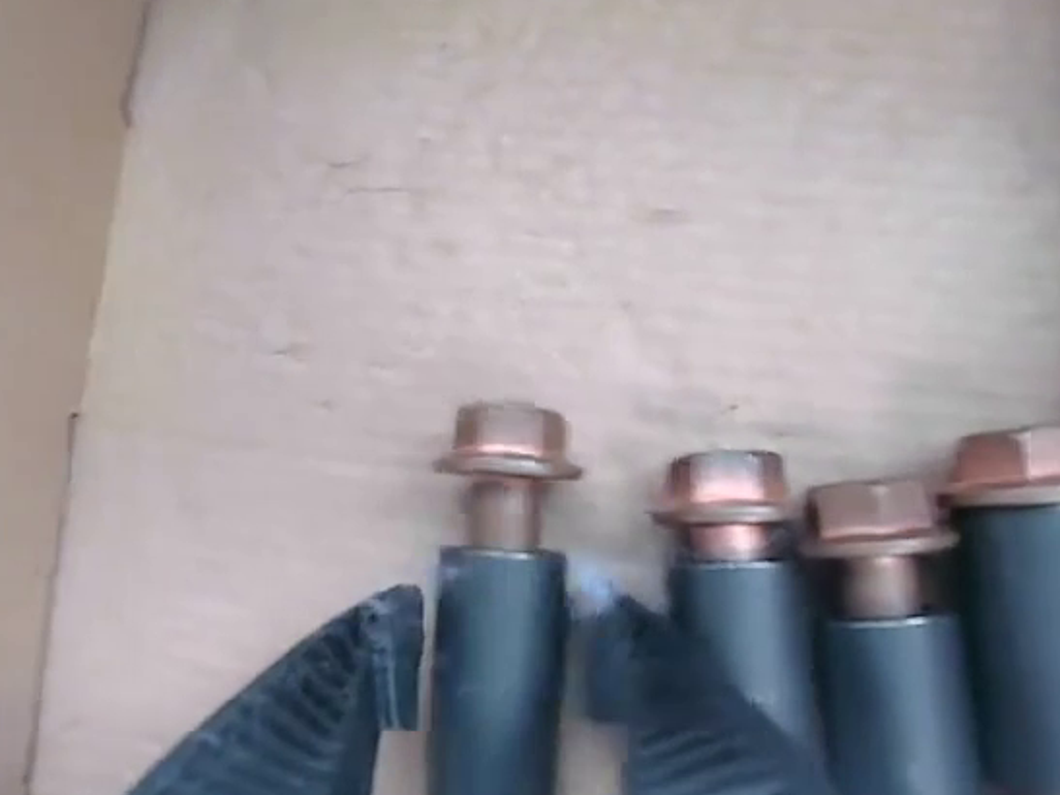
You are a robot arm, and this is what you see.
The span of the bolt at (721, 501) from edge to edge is 0.7 inches.
